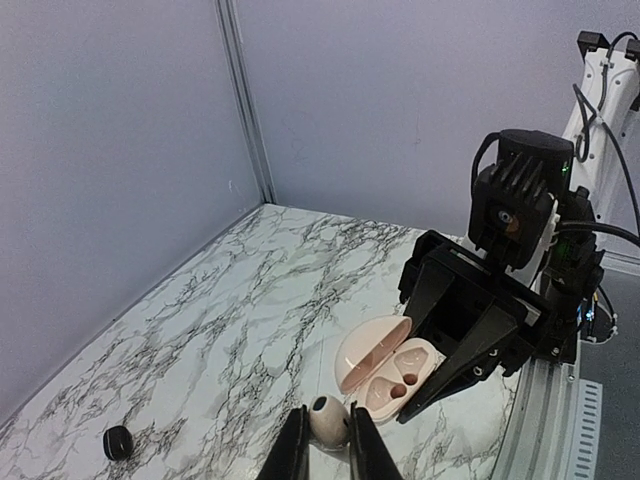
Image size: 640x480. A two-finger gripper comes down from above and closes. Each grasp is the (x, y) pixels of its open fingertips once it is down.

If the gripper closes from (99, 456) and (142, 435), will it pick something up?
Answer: Yes

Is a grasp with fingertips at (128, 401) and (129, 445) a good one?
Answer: No

